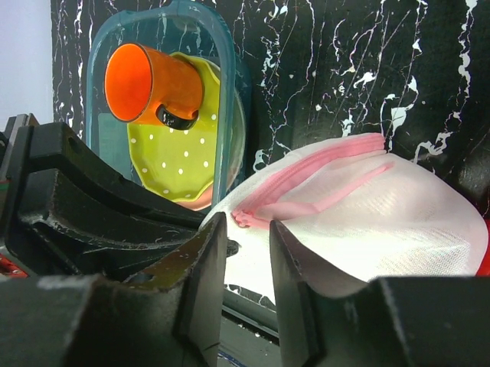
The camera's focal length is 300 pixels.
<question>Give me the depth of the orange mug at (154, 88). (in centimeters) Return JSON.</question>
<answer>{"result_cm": 31.1}</answer>
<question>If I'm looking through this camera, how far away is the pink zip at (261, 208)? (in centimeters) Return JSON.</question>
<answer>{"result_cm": 16.0}</answer>
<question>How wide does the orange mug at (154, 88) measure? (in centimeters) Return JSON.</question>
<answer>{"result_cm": 8.0}</answer>
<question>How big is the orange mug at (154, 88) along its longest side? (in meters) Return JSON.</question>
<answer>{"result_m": 0.116}</answer>
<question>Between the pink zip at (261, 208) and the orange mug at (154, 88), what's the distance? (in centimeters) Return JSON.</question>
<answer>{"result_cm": 21.6}</answer>
